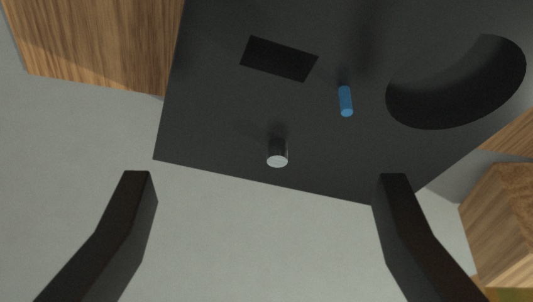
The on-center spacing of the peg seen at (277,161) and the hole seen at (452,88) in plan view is 6.9 cm.
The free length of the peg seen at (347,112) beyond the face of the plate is 1.1 cm.
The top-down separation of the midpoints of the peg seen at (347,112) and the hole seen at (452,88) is 3.8 cm.
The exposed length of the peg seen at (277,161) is 0.9 cm.
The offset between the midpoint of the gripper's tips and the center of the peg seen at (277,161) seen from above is 1.6 cm.
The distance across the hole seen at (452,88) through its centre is 4.6 cm.
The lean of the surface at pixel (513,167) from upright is 0 degrees.
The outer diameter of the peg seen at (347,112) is 0.4 cm.
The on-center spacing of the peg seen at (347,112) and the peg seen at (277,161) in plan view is 4.0 cm.
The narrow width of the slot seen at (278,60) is 1.3 cm.
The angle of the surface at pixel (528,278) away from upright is 90 degrees.
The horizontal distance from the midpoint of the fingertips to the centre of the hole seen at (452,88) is 6.8 cm.
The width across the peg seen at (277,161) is 0.9 cm.
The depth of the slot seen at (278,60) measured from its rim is 1.4 cm.
